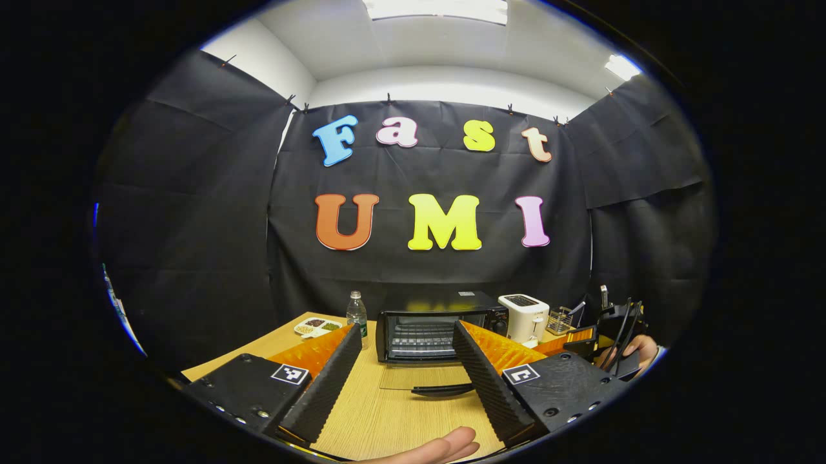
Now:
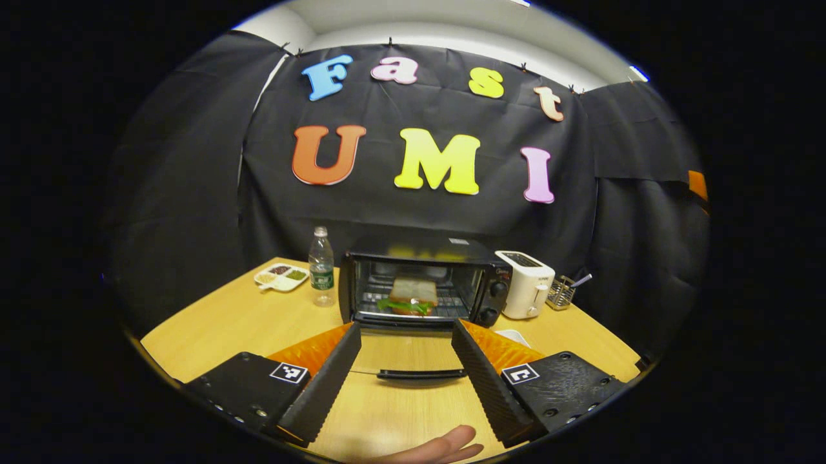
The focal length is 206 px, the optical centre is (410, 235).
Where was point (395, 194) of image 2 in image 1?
[410, 256]
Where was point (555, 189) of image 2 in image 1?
[550, 231]
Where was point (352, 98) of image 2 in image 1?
[362, 165]
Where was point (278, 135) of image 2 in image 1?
[299, 200]
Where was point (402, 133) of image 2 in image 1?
[411, 199]
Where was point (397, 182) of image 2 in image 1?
[411, 245]
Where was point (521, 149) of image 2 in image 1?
[516, 200]
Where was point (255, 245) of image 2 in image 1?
[286, 302]
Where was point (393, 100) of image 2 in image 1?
[399, 165]
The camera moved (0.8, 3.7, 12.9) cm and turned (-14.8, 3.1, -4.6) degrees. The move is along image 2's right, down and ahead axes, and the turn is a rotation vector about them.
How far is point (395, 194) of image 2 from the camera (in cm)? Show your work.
Match in image 1: (410, 256)
Lens distortion: small
Corrected for the turn = (410, 256) rotated by (14.8, -3.1, 4.6) degrees = (399, 202)
Disparity in y = 202 - 194 = 8 px, too small to triangulate
Estimated depth ≈ 75.1 cm
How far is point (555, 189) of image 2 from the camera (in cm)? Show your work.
Match in image 1: (550, 231)
Lens distortion: too large to triangulate
Estimated depth ≈ 72.5 cm
